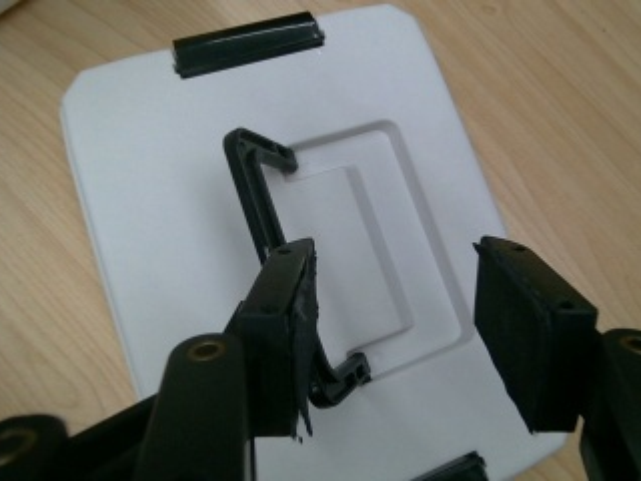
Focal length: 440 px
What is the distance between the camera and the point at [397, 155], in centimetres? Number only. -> 21
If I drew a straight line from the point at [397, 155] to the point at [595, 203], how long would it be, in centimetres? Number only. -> 12
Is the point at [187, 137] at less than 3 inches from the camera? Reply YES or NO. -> NO.
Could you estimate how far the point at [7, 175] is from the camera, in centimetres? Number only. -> 22
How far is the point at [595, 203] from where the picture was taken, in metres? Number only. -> 0.23
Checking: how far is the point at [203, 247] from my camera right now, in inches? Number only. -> 7
